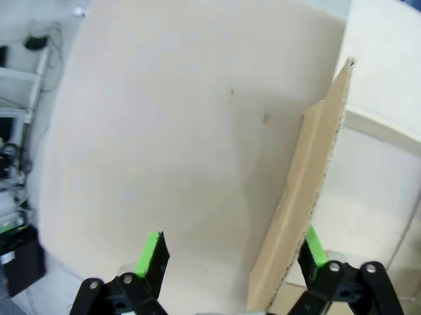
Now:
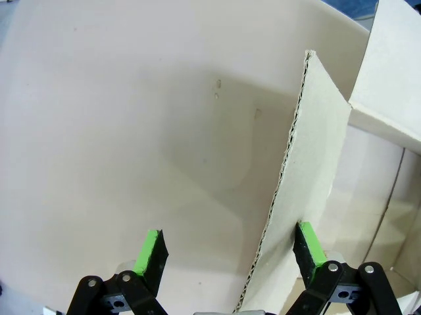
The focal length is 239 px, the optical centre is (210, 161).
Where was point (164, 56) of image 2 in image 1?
[189, 67]
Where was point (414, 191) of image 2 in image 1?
out of view
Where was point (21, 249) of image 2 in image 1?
[61, 218]
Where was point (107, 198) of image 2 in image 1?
[136, 181]
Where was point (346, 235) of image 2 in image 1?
[359, 250]
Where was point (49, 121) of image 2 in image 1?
[98, 115]
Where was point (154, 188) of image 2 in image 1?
[174, 176]
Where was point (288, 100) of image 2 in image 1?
[296, 105]
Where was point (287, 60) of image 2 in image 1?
[297, 69]
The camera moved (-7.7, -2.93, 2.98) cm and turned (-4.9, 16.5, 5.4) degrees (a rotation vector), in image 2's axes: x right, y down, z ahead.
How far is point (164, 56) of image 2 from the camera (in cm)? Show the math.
Match in image 1: (189, 67)
Lens distortion: too large to triangulate
Depth ≈ 24.9 cm
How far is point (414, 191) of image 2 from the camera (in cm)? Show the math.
Match in image 1: out of view, so can't triangulate
Depth ≈ 33.5 cm
